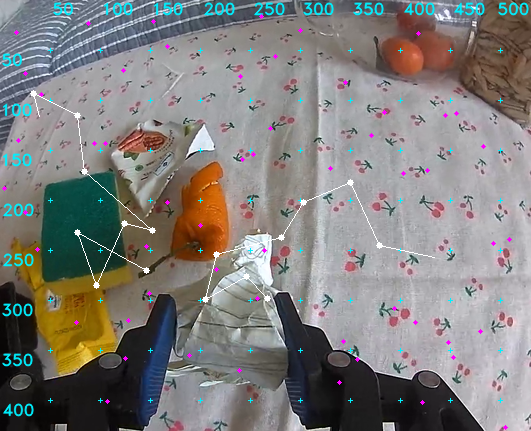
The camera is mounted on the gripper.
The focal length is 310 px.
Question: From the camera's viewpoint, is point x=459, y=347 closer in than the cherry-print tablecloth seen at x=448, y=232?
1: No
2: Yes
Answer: 2: Yes

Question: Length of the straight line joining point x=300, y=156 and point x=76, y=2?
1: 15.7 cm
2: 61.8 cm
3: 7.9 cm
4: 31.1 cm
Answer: 2: 61.8 cm

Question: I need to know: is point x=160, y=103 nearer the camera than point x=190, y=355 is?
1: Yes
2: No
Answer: 2: No

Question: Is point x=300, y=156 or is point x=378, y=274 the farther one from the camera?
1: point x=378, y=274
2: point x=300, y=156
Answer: 2: point x=300, y=156

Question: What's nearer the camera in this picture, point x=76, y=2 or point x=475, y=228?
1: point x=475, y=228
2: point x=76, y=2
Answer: 1: point x=475, y=228

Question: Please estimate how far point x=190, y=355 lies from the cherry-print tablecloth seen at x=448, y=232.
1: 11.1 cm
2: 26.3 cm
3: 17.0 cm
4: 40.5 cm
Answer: 3: 17.0 cm

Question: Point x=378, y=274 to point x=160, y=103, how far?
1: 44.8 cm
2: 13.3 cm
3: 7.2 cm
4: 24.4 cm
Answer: 4: 24.4 cm

